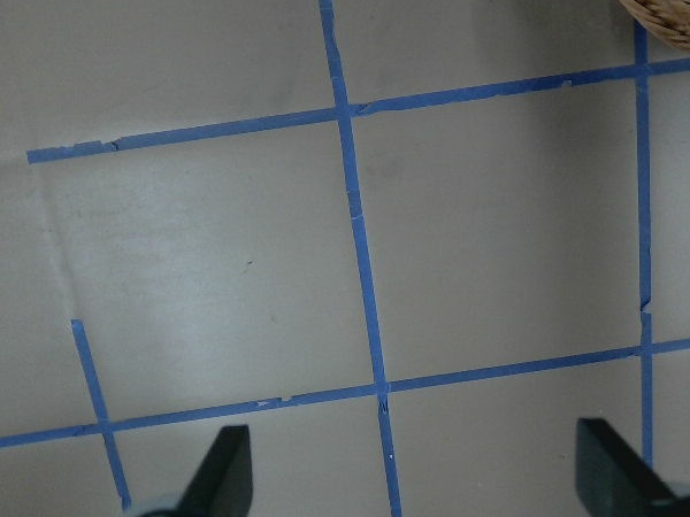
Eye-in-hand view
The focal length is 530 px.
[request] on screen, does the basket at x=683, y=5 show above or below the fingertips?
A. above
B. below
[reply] A
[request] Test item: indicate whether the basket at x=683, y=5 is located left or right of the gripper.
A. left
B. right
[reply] B
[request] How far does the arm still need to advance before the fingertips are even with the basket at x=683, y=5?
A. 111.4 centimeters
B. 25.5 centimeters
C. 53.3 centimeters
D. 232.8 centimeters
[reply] B
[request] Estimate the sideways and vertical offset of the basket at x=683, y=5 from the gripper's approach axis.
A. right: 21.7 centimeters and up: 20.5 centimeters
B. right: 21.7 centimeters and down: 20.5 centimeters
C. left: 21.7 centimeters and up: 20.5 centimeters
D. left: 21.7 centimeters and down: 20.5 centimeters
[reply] A
